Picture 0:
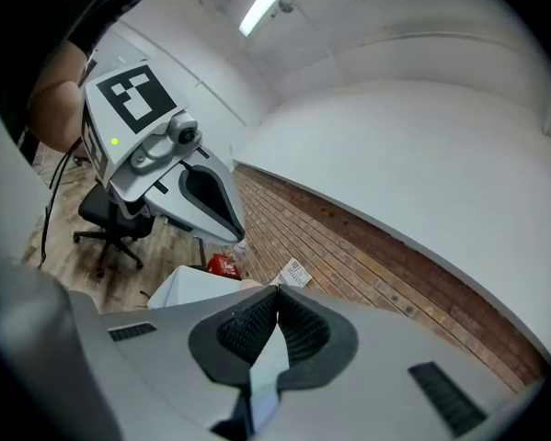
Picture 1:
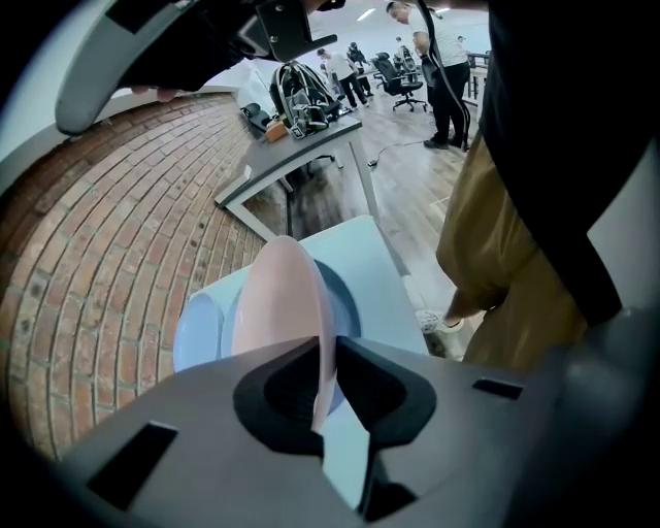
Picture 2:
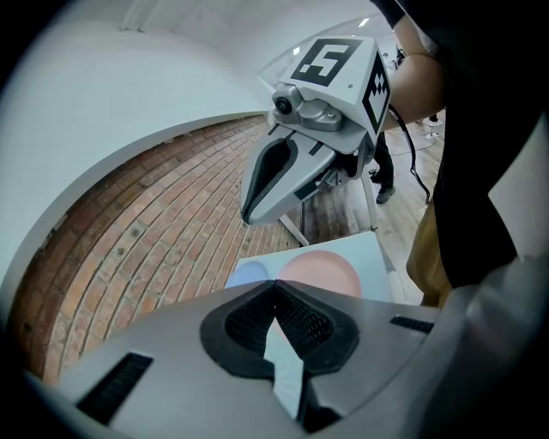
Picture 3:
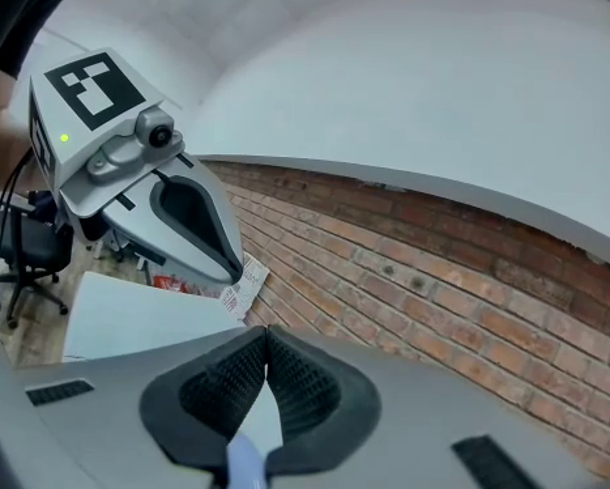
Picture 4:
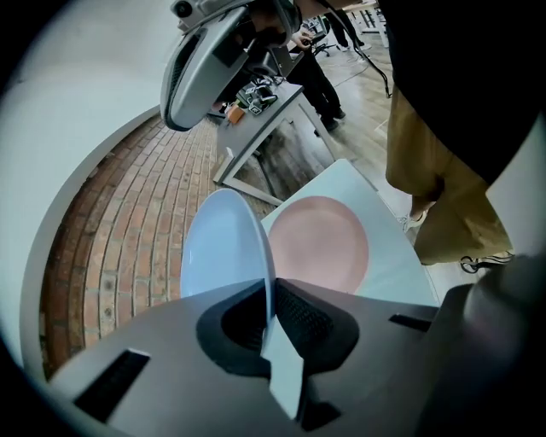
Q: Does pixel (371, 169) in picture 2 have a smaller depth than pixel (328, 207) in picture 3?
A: No
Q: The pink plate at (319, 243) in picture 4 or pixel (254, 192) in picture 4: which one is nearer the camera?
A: The pink plate at (319, 243) in picture 4
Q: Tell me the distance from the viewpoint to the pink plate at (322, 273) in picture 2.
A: ~1.1 ft
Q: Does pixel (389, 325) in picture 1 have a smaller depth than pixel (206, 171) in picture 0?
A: No
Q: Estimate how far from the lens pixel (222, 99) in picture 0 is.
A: ~6.7 ft
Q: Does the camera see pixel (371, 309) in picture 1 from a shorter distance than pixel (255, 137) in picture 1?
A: Yes
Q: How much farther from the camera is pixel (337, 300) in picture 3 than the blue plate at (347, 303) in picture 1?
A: 1.4 ft
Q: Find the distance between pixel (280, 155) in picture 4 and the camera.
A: ~5.4 ft
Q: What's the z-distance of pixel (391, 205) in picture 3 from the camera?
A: ~2.1 ft
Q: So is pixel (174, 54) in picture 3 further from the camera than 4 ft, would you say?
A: Yes
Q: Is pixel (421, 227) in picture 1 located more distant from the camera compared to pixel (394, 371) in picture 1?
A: Yes
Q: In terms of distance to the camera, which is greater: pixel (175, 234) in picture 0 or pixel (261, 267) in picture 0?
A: Pixel (175, 234) in picture 0
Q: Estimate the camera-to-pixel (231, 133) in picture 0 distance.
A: ~8.0 ft
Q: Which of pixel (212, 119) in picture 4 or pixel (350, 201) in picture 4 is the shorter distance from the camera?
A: Pixel (350, 201) in picture 4
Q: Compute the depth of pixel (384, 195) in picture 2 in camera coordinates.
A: ~3.7 ft
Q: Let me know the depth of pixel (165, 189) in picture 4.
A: ~1.8 ft
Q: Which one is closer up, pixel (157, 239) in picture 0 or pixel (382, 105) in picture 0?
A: Pixel (382, 105) in picture 0
